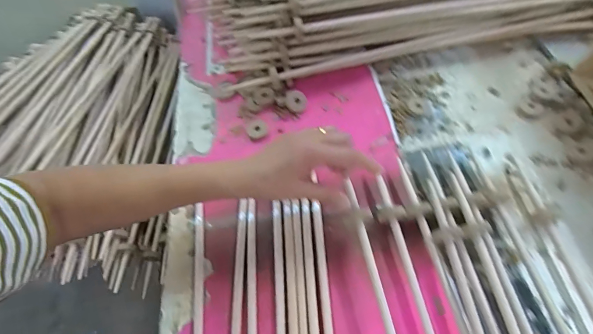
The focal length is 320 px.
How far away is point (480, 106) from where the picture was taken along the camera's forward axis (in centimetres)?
52.7

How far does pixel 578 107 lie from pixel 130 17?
104.2 centimetres

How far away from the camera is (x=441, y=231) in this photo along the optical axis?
1.247ft

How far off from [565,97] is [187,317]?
64.4 cm

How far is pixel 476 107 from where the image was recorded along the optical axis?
0.525 meters

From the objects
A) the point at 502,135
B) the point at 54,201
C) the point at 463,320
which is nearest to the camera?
the point at 54,201

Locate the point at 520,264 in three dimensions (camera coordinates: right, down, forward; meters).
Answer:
(0.276, 0.121, 0.398)

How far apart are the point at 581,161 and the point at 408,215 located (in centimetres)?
27.2

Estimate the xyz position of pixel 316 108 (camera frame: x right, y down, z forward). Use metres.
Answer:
(0.033, -0.097, 0.536)

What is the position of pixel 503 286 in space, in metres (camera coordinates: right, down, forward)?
(0.244, 0.140, 0.380)

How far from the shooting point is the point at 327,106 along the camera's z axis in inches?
21.09

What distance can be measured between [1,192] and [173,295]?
0.211m

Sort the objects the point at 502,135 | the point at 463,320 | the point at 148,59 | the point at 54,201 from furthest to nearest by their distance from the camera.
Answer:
the point at 148,59 → the point at 502,135 → the point at 463,320 → the point at 54,201

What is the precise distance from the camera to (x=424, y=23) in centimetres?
55.5

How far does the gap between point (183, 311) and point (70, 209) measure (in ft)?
0.569

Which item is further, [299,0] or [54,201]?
[299,0]

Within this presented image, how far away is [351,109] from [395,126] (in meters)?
0.075

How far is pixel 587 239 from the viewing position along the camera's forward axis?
0.414 metres

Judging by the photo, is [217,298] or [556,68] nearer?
[217,298]

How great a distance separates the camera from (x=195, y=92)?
0.582 m

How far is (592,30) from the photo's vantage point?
55.9 centimetres

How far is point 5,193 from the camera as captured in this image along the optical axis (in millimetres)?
273

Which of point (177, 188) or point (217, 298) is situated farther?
point (217, 298)
